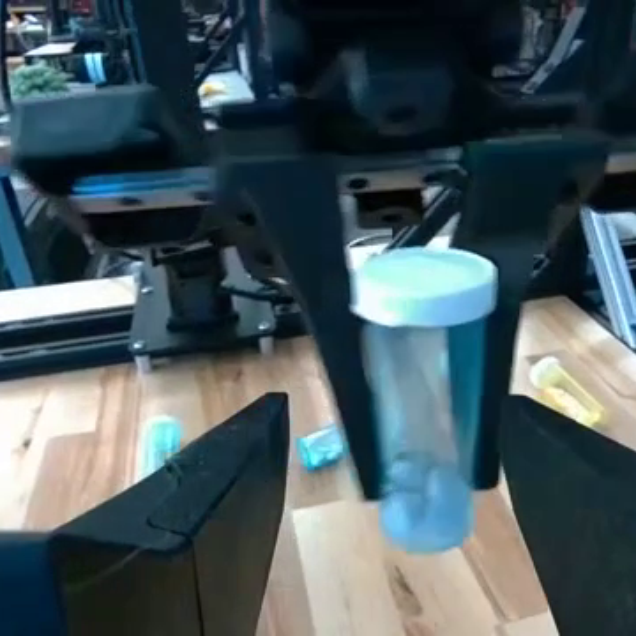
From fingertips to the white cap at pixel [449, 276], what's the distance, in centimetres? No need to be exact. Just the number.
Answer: 3
